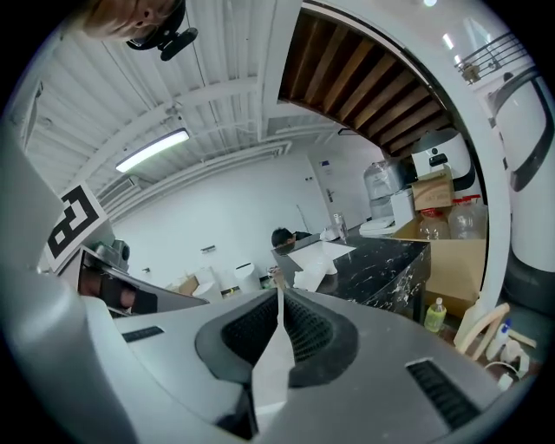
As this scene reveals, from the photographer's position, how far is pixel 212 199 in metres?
2.497

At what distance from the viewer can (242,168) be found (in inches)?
104.02

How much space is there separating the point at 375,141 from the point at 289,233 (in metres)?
2.158

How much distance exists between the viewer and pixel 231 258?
2500 mm

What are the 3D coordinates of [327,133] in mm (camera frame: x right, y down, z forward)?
(1081, -2096, 2599)

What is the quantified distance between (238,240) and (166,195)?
6.244 feet

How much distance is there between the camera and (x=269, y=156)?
8.788 ft

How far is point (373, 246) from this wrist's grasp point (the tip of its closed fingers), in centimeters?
58.8

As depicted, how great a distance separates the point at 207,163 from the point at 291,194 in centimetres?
179.5

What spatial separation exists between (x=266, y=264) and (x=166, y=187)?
256.9 cm

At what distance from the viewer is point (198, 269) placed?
7.735ft

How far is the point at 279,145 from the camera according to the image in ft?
7.958

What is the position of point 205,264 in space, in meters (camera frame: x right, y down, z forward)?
(-1.529, 0.837, 2.400)

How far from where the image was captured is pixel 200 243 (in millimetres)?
2402

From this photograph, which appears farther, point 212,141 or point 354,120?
point 212,141

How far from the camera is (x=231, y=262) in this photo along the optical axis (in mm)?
2494

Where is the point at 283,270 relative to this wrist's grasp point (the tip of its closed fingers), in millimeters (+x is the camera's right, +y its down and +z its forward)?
(18, 182, 514)

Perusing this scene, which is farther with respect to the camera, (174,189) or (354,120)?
(174,189)

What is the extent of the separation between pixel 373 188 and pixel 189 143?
2912mm

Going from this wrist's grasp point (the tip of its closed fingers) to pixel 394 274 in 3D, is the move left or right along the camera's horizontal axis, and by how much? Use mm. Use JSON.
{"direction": "right", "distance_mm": 322}

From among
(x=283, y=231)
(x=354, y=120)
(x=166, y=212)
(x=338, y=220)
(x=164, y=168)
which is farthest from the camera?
(x=166, y=212)

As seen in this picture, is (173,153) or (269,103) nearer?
(269,103)

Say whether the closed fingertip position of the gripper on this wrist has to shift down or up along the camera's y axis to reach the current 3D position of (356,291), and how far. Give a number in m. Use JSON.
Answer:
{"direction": "down", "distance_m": 0.128}

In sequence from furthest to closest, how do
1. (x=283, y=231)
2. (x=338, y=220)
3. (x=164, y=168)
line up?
(x=164, y=168) > (x=283, y=231) > (x=338, y=220)

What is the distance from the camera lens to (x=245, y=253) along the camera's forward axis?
255.2 centimetres

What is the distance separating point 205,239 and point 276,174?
2.029 m

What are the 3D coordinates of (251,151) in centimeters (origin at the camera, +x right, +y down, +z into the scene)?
(-57.2, -138.4, 230.2)
